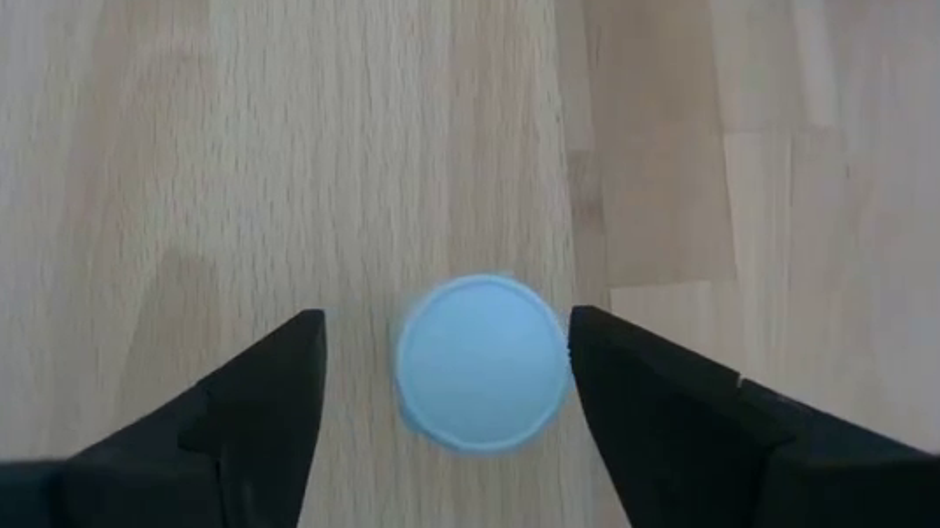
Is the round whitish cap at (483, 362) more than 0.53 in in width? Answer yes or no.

Yes.

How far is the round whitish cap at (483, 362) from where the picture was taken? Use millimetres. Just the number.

83

